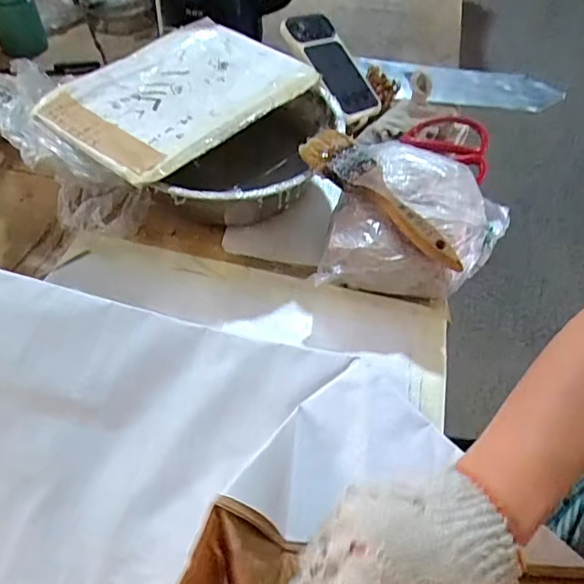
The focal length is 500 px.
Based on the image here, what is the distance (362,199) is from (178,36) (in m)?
0.307

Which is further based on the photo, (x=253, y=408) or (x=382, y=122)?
(x=382, y=122)

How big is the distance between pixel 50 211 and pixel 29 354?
0.215m

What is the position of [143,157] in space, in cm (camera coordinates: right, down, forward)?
(-13.3, -12.0, 45.0)

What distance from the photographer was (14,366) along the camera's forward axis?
341 millimetres

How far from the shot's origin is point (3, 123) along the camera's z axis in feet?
1.735

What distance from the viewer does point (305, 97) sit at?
543mm

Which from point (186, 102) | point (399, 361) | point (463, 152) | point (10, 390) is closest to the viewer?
point (10, 390)

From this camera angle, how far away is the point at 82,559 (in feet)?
1.028

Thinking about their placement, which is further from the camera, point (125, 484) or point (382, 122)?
point (382, 122)

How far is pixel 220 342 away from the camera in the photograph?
40.0 centimetres

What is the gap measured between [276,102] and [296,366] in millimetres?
277

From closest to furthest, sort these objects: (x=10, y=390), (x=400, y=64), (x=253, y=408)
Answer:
(x=10, y=390)
(x=253, y=408)
(x=400, y=64)

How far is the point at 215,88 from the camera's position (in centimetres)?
52.4

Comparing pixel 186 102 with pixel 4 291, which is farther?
pixel 186 102

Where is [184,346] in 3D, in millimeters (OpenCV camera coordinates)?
(-84, 43, 392)

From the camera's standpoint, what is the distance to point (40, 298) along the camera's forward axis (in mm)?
364

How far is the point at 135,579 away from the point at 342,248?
0.939 feet

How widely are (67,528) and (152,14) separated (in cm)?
56.9

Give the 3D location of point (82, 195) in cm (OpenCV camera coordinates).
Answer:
(-21.5, -9.9, 51.7)

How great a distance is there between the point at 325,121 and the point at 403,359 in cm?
27.5

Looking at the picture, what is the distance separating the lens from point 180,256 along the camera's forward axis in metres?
0.493

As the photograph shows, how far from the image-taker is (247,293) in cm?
47.3
